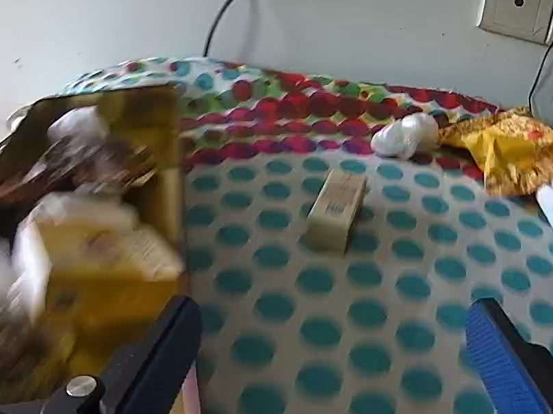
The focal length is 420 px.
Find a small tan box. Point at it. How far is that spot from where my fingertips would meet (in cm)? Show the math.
Where the fingertips would meet: pixel (332, 294), depth ≈ 13.1 cm
Small tan box: pixel (335, 208), depth ≈ 29.0 cm
Forward = object depth - fingertip depth = 29.0 - 13.1 = 15.9 cm
Right of the fingertips ≈ 0.2 cm
Down from the fingertips ≈ -1.8 cm
Total distance = √(forward² + right² + down²) = √(15.9² + 0.2² + (-1.8)²) = 16.0 cm
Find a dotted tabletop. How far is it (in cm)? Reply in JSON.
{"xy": [339, 328], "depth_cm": 24.3}
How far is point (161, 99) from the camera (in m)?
0.376
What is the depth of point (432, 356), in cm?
23.0
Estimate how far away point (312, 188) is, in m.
0.354
